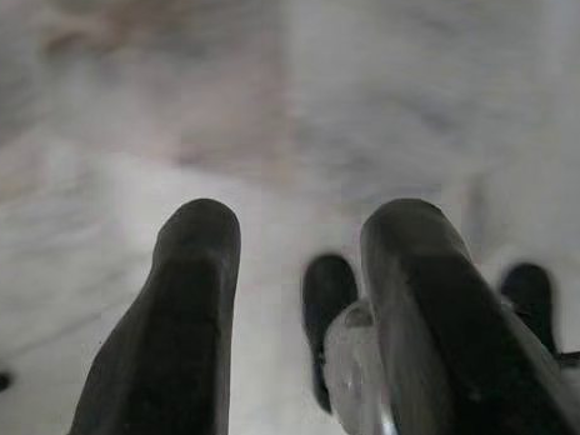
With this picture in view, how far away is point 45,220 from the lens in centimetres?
61.2

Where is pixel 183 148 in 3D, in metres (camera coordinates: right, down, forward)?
(-0.130, -0.084, 0.612)

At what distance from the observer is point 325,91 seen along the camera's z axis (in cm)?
61.3

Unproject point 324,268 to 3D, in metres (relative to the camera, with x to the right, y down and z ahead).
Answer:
(0.041, 0.061, 0.617)

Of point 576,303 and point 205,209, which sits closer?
point 205,209

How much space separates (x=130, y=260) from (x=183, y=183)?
4.56 inches

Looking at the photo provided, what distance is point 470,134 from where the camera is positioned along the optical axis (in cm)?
62.4

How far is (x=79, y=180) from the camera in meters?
0.609

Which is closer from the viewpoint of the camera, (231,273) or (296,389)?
(231,273)

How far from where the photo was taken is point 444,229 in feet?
0.299

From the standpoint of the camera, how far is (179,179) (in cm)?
61.4

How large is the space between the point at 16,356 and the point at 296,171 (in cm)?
42.5

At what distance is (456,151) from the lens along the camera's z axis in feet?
2.049

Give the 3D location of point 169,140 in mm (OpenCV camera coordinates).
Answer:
(-146, -93, 610)

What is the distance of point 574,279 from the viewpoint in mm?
644

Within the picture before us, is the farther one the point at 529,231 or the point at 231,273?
the point at 529,231

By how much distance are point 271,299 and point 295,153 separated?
18.2 cm

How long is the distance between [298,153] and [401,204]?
52.0cm

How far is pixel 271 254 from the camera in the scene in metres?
0.626

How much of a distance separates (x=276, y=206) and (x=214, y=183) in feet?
0.267

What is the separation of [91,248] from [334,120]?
0.335 m
